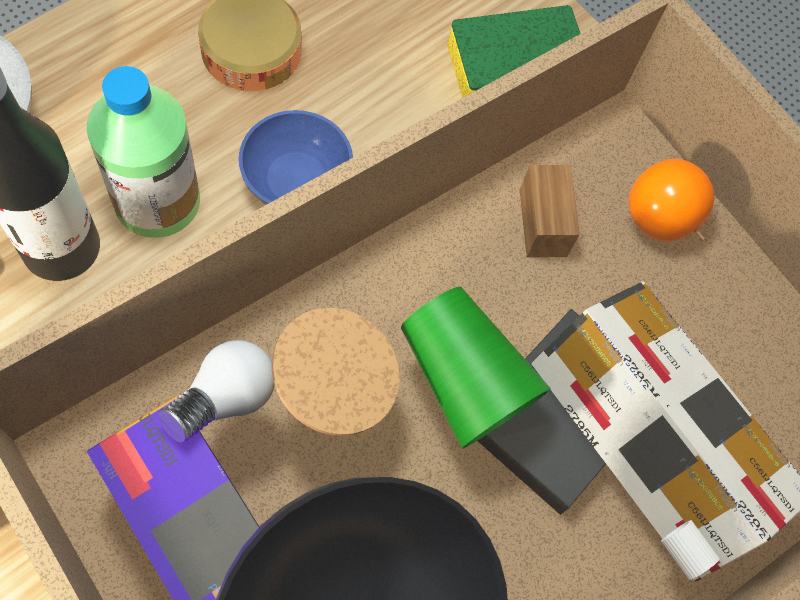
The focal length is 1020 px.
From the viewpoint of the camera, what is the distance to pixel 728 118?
793 mm

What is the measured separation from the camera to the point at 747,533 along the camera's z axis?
657 millimetres

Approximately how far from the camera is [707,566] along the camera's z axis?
663mm

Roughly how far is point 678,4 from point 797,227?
7.69 inches

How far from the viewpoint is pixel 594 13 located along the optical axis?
2.079 meters

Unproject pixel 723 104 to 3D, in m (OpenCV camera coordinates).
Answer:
(0.251, -0.152, 0.790)

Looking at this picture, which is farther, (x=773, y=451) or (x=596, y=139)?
(x=596, y=139)

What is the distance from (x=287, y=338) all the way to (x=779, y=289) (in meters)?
0.417

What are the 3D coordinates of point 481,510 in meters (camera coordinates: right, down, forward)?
(0.059, 0.153, 0.738)

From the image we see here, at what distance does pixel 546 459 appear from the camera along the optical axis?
0.728 meters

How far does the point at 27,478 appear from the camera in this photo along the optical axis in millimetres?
677

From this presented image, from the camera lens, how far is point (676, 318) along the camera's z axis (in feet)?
2.660

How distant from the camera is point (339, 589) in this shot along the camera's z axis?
62.1 cm

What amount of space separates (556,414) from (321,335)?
188 millimetres

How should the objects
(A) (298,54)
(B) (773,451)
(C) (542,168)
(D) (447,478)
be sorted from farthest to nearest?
(A) (298,54), (C) (542,168), (D) (447,478), (B) (773,451)

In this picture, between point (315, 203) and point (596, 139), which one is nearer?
point (315, 203)

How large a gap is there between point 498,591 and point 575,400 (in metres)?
0.177
